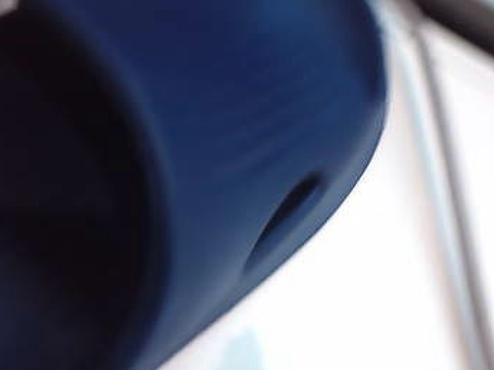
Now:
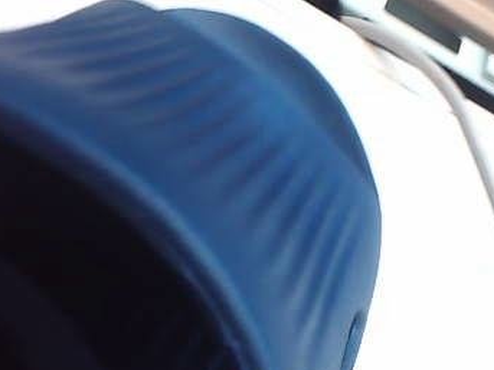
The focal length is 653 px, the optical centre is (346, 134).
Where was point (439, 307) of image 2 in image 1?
[378, 225]
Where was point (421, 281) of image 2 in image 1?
[364, 201]
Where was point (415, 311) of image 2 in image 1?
[353, 227]
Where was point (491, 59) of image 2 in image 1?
out of view
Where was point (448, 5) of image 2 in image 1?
out of view
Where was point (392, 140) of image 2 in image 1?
hidden
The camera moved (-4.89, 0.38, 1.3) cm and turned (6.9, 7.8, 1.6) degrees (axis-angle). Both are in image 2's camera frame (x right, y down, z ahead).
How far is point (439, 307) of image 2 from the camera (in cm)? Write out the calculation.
In image 1: (378, 225)
Lens distortion: small
With the camera's turn undone = (378, 225) rotated by (-6.9, -7.8, -1.6) degrees = (292, 308)
Parallax in x = 292 - 439 = -147 px
Pixels from centre = 292 - 346 = -54 px
Depth = (focal length · move right - pixels from centre · move ahead) / parallax = (653 · (-4.89) - (-54) · 1.3) / (-147) = (-3193.17 - (-70.2)) / (-147) = -3122.97 / (-147) = 21.2 cm
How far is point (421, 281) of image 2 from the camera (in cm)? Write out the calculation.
In image 1: (364, 201)
Lens distortion: small
With the camera's turn undone = (364, 201) rotated by (-6.9, -7.8, -1.6) degrees = (277, 283)
Parallax in x = 277 - 421 = -144 px
Pixels from centre = 277 - 346 = -69 px
Depth = (focal length · move right - pixels from centre · move ahead) / parallax = (653 · (-4.89) - (-69) · 1.3) / (-144) = (-3193.17 - (-89.7)) / (-144) = -3103.47 / (-144) = 21.6 cm
